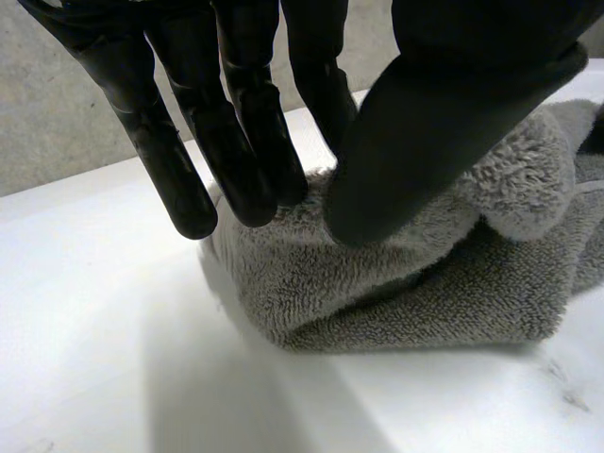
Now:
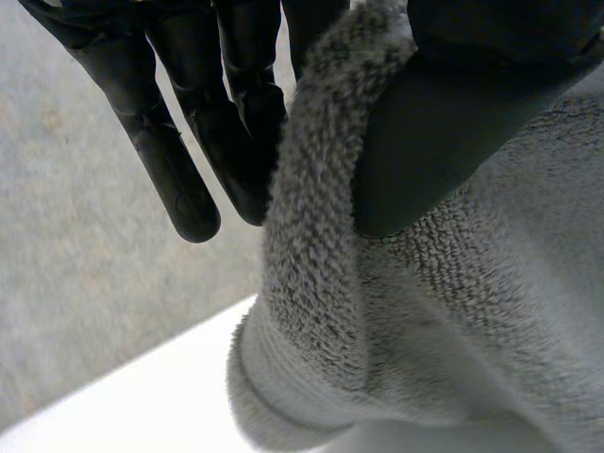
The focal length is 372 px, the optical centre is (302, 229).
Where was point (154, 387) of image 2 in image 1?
[65, 201]
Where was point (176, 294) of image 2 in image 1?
[104, 123]
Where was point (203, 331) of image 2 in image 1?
[128, 165]
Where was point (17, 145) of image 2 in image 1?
out of view
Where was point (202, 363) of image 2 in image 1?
[117, 187]
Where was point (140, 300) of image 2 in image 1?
[62, 120]
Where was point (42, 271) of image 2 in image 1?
out of view
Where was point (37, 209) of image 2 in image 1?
out of view
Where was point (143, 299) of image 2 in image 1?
[66, 120]
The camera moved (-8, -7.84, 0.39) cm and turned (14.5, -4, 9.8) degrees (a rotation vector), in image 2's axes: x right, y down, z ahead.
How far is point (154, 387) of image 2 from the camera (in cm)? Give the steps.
Same point in image 1: (65, 201)
Lens distortion: small
Corrected for the turn = (65, 201) rotated by (-14.5, 4, -9.8) degrees = (101, 333)
Disparity in y = 333 - 387 = -54 px
Pixels from centre = 333 - 229 = 104 px
Depth = (focal length * move down - pixels from centre * move ahead) / disparity = (372 * (-7.84) - 104 * 0.39) / (-54) = (-2916.48 - 40.56) / (-54) = -2957.04 / (-54) = 54.8 cm
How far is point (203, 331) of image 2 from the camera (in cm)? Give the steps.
Same point in image 1: (128, 165)
Lens distortion: small
Corrected for the turn = (128, 165) rotated by (-14.5, 4, -9.8) degrees = (159, 287)
Disparity in x = 159 - 203 = -44 px
Pixels from centre = 159 - 302 = -143 px
Depth = (focal length * move right - pixels from centre * move ahead) / disparity = (372 * (-8) - (-143) * 0.39) / (-44) = (-2976 - (-55.77)) / (-44) = -2920.23 / (-44) = 66.4 cm
